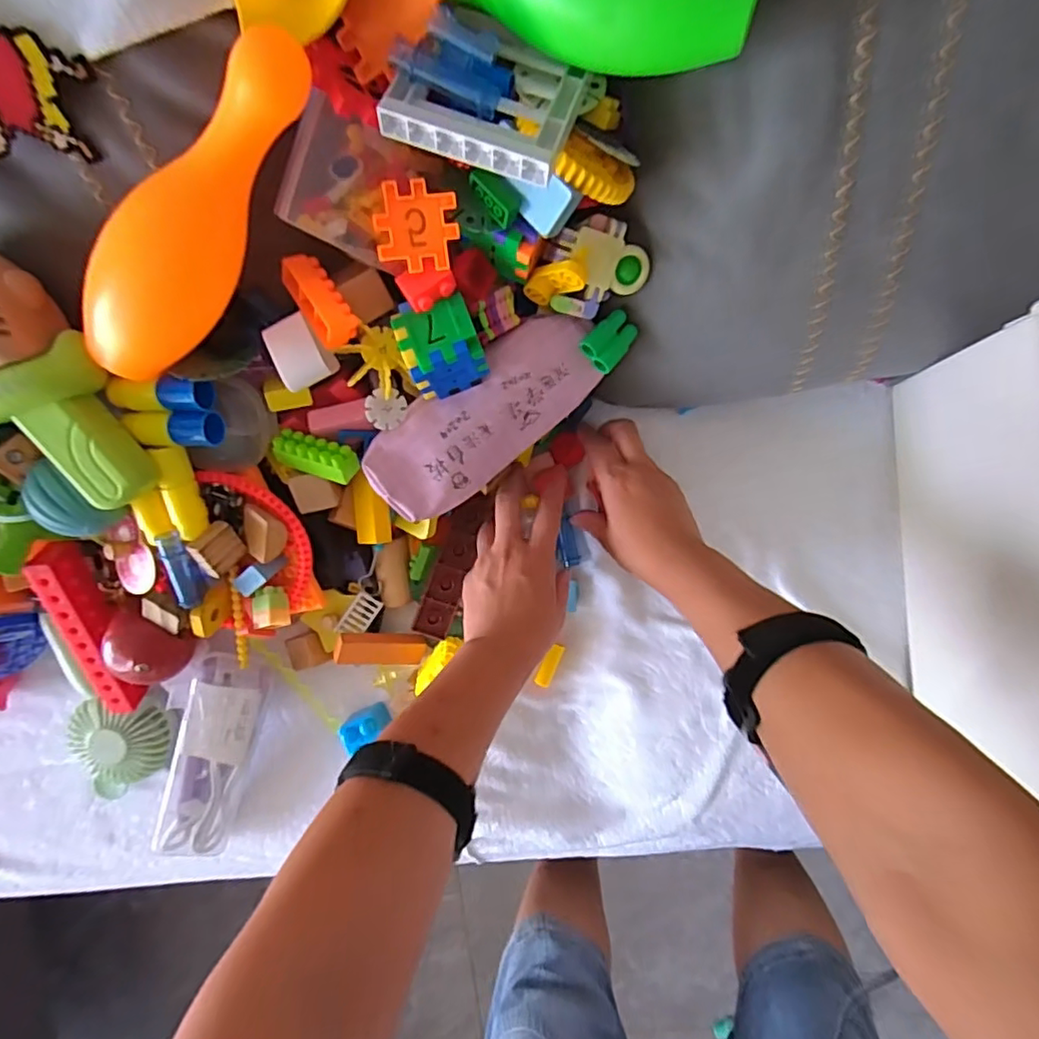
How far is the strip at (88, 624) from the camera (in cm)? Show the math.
Edge pixels: (41, 546), (136, 707)
Physical size ~ 14.9 cm
Size in pixels = sqrt((136 - 41)**2 + (707 - 546)**2) = 187 px
Focal length ~ 590 px
Distance from the camera = focal length * physical size / size in pixels = 590 * 14.9 / 187 = 47.0 cm
